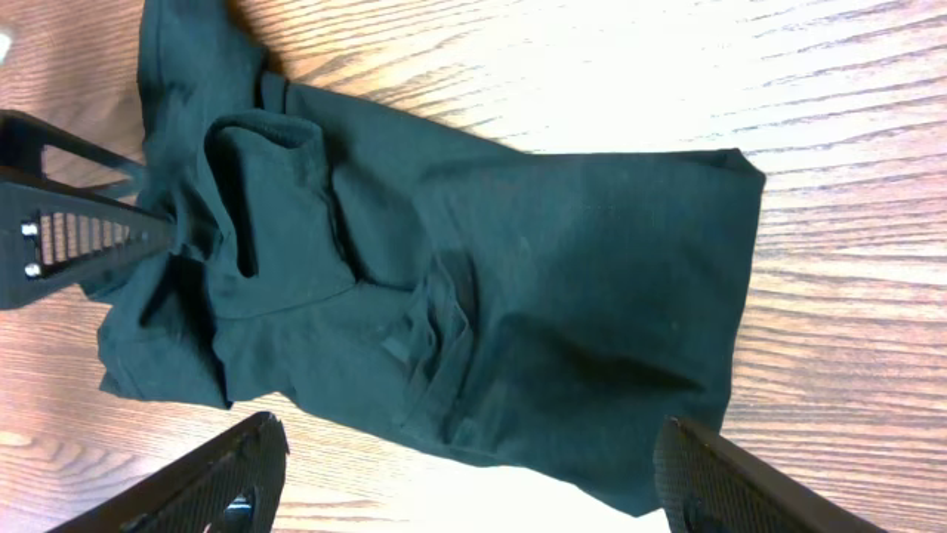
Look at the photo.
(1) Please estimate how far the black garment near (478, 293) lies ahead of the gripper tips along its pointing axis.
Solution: 15.5 cm
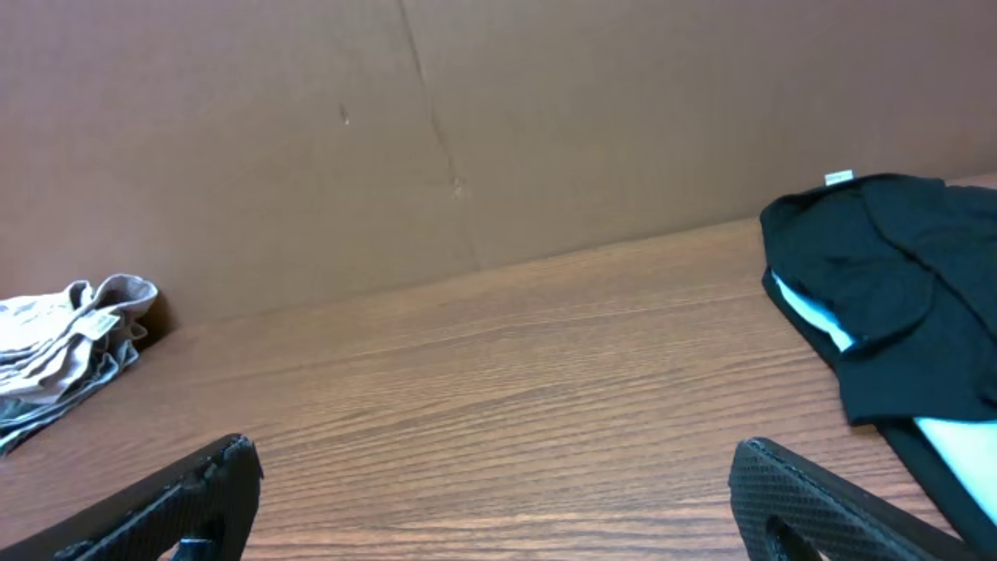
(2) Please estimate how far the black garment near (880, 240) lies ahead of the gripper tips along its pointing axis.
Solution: 30.2 cm
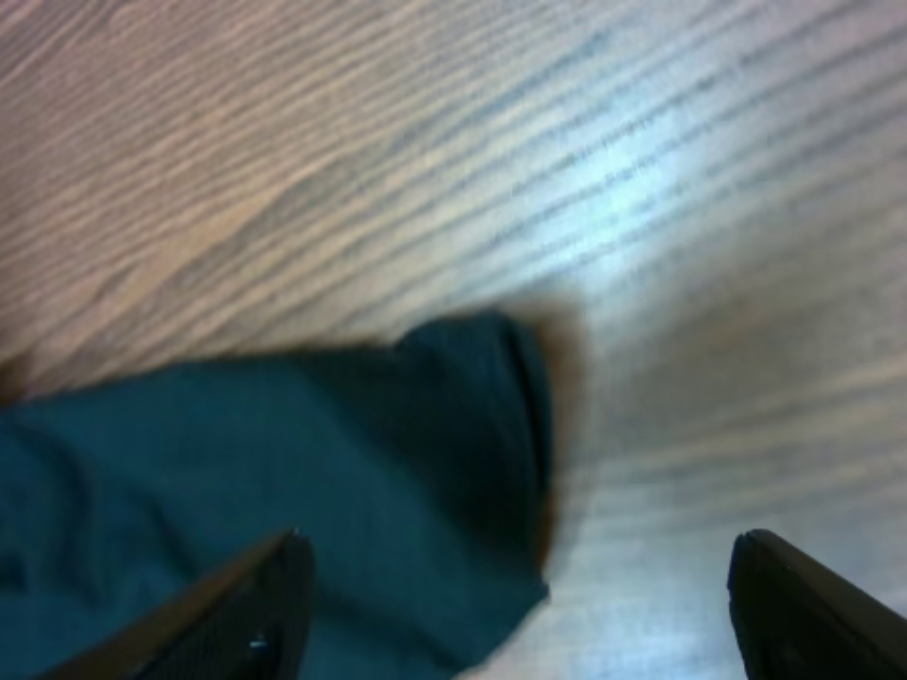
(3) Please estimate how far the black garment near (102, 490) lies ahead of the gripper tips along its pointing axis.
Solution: 12.2 cm
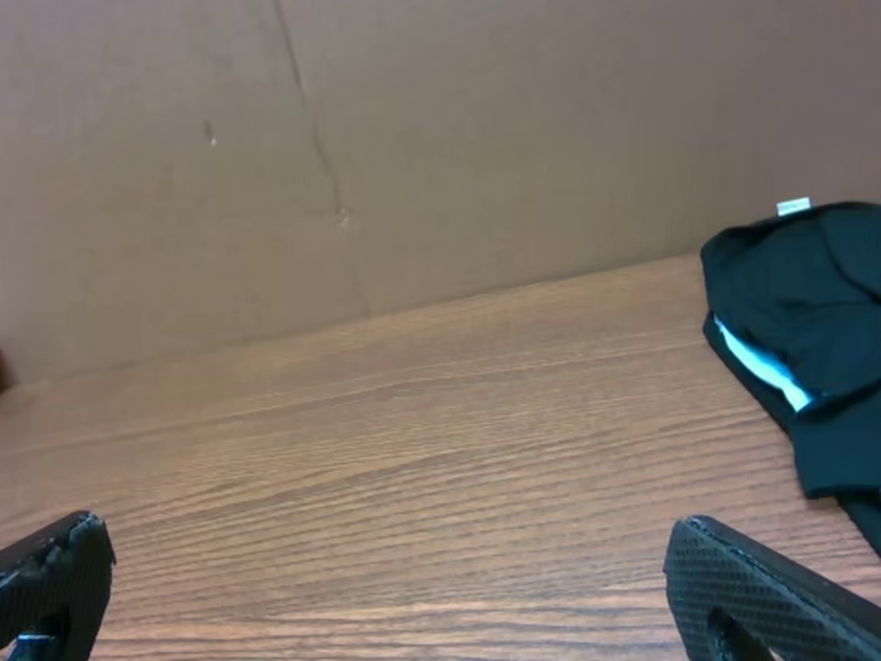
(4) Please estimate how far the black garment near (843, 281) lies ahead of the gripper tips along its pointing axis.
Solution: 30.1 cm
